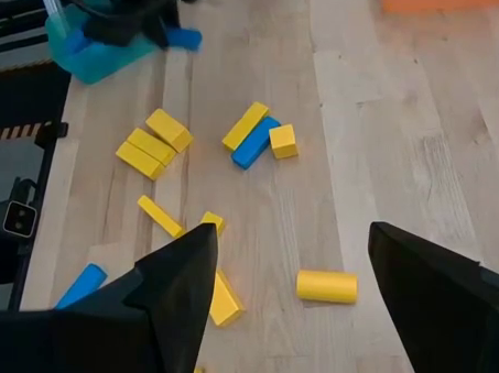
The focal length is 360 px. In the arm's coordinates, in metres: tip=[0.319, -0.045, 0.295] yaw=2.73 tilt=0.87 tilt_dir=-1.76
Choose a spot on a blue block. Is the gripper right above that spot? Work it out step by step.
Blue block: pixel (256, 142)
Where the gripper would land: (341, 324)
Offset right in the image ≈ -0.088 m
Offset up in the image ≈ 0.218 m
Image right, in the arm's axes = (cos(yaw), sin(yaw)) = (cos(2.73), sin(2.73)) = (-0.916, 0.400)
Image up, in the arm's axes = (-sin(yaw), cos(yaw)) = (-0.400, -0.916)
Move = offset right × image right + offset up × image up = -0.088 × (-0.916, 0.400) + 0.218 × (-0.400, -0.916) = (-0.007, -0.235) m
Target = tip + move = (0.319, -0.045) + (-0.007, -0.235) = (0.312, -0.280) m
Length of the move = √((-0.007)² + (-0.235)²) = 0.235 m
Lined up (within 0.02 m)? 0.235 ≥ 0.02, so no
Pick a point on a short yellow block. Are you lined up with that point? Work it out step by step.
Short yellow block: pixel (129, 153)
Where the gripper would land: (341, 324)
Offset right in the image ≈ -0.272 m
Offset up in the image ≈ 0.225 m
Image right, in the arm's axes = (cos(yaw), sin(yaw)) = (cos(2.73), sin(2.73)) = (-0.916, 0.400)
Image up, in the arm's axes = (-sin(yaw), cos(yaw)) = (-0.400, -0.916)
Move = offset right × image right + offset up × image up = -0.272 × (-0.916, 0.400) + 0.225 × (-0.400, -0.916) = (0.159, -0.315) m
Target = tip + move = (0.319, -0.045) + (0.159, -0.315) = (0.478, -0.360) m
Length of the move = √(0.159² + (-0.315)²) = 0.353 m
Lined up (within 0.02 m)? 0.353 ≥ 0.02, so no
